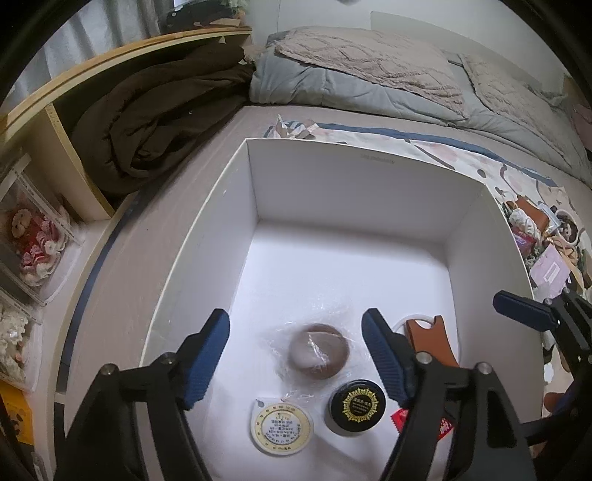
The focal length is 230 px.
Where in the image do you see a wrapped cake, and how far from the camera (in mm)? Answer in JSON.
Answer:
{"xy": [319, 350], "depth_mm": 198}

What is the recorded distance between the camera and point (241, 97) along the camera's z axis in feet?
1.830

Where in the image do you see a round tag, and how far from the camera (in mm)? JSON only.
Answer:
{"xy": [282, 426], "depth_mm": 143}

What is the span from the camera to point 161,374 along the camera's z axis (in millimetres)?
63

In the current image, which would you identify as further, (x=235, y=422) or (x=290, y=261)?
(x=290, y=261)

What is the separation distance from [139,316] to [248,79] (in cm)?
67.2

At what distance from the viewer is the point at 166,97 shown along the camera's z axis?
0.279 m

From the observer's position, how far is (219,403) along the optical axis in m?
0.164

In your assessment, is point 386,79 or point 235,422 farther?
point 386,79

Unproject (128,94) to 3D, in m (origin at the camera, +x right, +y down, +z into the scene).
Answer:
(-0.253, -0.247, 0.213)

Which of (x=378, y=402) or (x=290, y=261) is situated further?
(x=290, y=261)

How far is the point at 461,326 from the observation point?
0.652 feet

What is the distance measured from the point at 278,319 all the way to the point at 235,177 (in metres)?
0.139

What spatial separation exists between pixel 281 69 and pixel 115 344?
758mm

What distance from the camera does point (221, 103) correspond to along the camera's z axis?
46.4 centimetres

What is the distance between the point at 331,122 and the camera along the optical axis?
0.522m

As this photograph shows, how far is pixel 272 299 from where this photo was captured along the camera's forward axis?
229mm

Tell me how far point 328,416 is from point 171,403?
0.522 feet

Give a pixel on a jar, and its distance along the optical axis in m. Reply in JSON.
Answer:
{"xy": [357, 407], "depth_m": 0.149}

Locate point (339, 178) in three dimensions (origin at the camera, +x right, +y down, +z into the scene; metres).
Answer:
(0.047, -0.078, 0.220)
